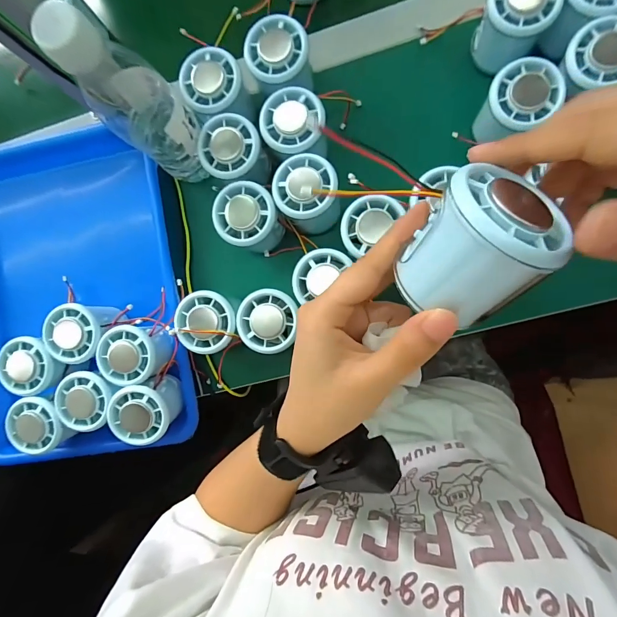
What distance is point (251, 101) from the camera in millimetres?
349

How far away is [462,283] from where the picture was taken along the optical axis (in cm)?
15.6

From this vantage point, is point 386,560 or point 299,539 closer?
point 386,560

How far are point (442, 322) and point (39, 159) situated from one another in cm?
51.0

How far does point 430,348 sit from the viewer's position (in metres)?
0.160

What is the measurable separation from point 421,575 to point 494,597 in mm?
40

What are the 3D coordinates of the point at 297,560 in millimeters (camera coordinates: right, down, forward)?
(-7, 166, 227)

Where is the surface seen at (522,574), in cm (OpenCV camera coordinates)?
(12.5, 15.4, 19.4)

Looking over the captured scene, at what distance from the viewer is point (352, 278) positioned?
7.16 inches

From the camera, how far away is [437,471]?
0.305 metres

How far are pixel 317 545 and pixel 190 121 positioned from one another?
0.354 meters

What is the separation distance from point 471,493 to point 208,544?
214mm

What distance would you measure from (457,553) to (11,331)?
0.508 m

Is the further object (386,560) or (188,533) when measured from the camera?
(188,533)

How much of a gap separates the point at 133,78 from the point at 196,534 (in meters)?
0.383

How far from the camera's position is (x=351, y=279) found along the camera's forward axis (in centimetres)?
18.2

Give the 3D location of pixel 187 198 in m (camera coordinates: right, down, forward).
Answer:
(-0.130, -0.119, 0.380)

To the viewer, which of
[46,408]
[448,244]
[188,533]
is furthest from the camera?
[46,408]

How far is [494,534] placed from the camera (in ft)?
0.727

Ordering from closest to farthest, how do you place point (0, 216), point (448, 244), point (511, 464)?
point (448, 244)
point (511, 464)
point (0, 216)

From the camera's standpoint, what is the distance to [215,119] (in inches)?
12.39

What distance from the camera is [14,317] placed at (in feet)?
1.396

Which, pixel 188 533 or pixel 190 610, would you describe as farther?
pixel 188 533
